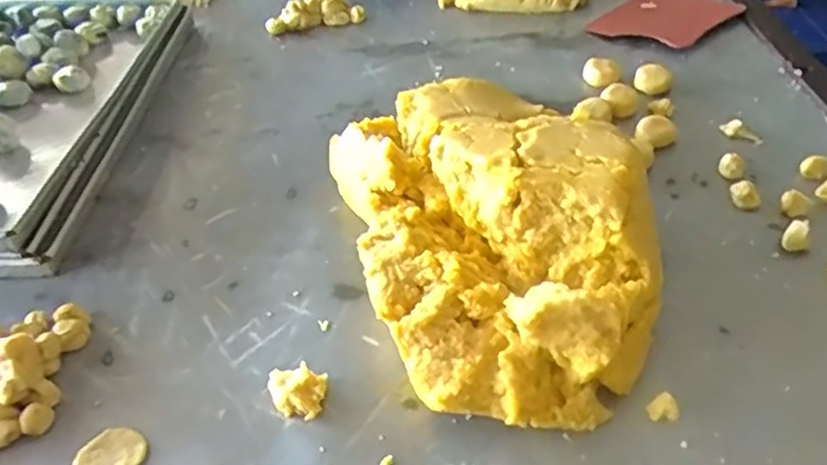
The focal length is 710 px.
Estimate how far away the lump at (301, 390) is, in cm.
52.8
